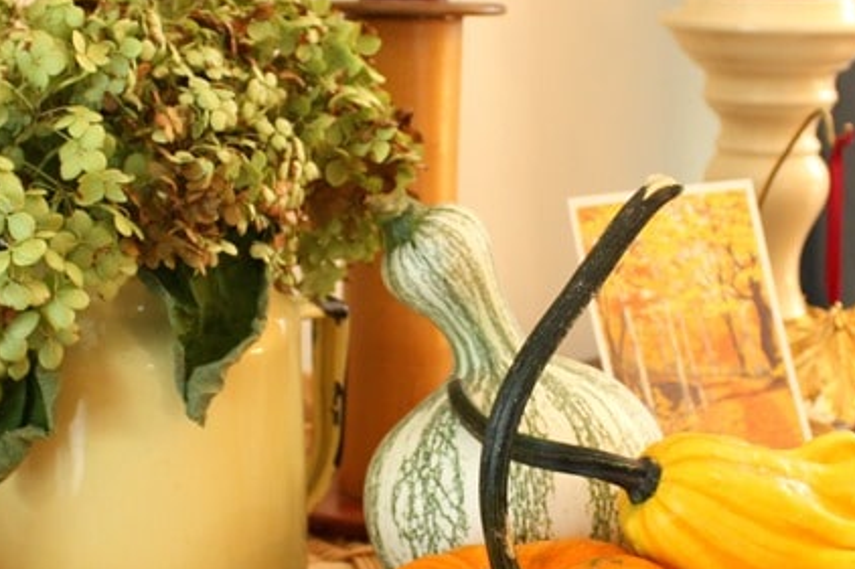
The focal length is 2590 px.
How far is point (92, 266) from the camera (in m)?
0.703
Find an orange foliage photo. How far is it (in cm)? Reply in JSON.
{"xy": [697, 316], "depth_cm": 92.5}
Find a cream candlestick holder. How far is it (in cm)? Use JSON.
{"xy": [776, 104], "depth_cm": 100.5}
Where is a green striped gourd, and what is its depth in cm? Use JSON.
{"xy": [483, 355], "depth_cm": 79.1}
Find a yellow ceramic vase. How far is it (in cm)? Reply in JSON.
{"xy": [157, 497], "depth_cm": 75.1}
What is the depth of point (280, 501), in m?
0.782
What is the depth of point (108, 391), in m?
0.741
